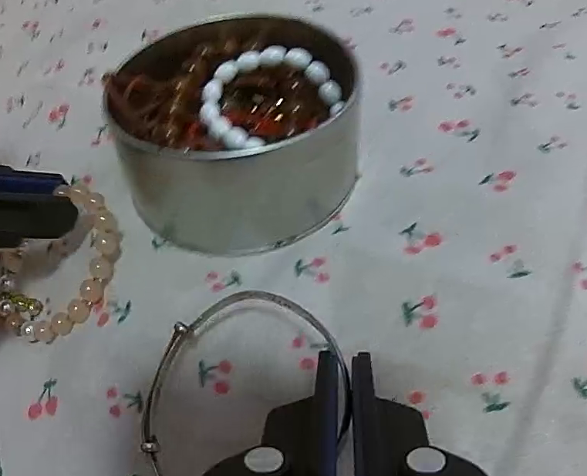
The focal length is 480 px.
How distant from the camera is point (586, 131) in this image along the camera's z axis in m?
0.183

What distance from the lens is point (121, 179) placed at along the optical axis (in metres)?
0.198

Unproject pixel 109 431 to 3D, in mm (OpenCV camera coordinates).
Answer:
(-61, 62, 137)

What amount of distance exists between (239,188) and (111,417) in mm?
86

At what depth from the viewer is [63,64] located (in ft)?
0.853

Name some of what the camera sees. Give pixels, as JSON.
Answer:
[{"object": "thin silver bangle", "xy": [204, 343]}]

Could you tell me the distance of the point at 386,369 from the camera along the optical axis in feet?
0.443

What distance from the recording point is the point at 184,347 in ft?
0.491

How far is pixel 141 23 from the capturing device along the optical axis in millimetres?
268

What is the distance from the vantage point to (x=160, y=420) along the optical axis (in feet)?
0.451

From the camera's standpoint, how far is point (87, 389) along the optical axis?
0.146 meters

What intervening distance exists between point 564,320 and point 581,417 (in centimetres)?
3.2

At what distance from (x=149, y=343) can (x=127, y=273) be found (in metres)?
0.031

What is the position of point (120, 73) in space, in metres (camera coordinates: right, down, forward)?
(-0.070, -0.066, 0.174)

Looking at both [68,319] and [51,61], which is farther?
[51,61]

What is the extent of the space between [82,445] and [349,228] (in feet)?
0.397

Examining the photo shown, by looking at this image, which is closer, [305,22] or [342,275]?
[342,275]

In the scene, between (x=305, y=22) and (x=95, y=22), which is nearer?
(x=305, y=22)
